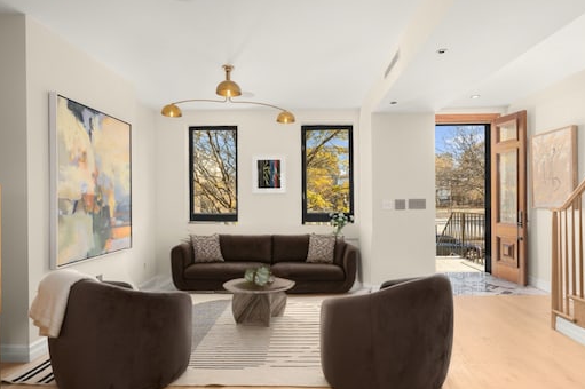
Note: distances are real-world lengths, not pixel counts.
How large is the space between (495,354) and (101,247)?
3709 millimetres

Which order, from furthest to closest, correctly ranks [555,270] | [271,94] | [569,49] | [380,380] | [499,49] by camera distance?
1. [271,94]
2. [555,270]
3. [499,49]
4. [380,380]
5. [569,49]

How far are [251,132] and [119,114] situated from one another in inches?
75.0

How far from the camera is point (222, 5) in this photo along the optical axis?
8.52 feet

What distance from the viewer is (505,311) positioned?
150 inches

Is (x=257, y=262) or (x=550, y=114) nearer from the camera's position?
(x=550, y=114)

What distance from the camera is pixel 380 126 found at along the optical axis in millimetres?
4589

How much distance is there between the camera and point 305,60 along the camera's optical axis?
3559 mm

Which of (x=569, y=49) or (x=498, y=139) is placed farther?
(x=498, y=139)

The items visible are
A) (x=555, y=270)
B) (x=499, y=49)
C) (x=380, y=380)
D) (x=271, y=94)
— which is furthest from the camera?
(x=271, y=94)

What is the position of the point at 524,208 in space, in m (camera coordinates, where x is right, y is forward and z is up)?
(3.16, 4.79, -0.20)

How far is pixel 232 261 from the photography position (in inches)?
201

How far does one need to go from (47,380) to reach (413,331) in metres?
2.44

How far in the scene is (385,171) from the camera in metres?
4.58

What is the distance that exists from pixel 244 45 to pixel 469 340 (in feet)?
10.7

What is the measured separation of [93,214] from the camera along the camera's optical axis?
11.7 feet

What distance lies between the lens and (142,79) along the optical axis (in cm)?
423

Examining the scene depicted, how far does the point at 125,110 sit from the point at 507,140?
5.07 meters

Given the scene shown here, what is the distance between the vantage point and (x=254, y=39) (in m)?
3.12

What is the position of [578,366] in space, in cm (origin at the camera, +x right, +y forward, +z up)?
(205, 251, -123)

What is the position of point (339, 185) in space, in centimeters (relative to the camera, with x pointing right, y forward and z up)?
(73, 554, 13)

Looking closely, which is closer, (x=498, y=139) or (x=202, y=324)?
(x=202, y=324)

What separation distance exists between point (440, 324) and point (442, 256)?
5.50 meters
